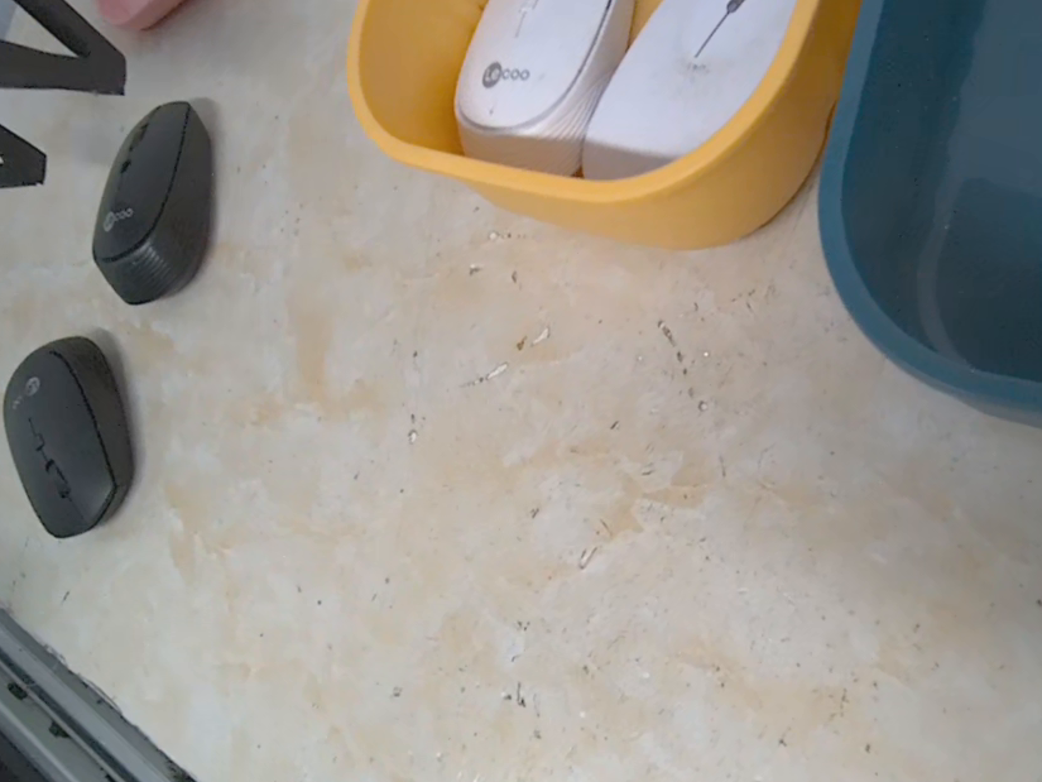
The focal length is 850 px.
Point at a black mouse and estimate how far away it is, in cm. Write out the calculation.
Position in the image: (155, 196)
Endpoints: (134, 303), (184, 102)
Span in pixels = √((184 − 134)² + (303 − 102)²) = 207 px
Physical span ≈ 9.1 cm
Distance from the camera = focal length × physical span ÷ span in pixels = 850 × 9.1 ÷ 207 = 37.4 cm
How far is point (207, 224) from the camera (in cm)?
40.2
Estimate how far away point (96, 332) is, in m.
0.429
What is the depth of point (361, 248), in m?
0.353
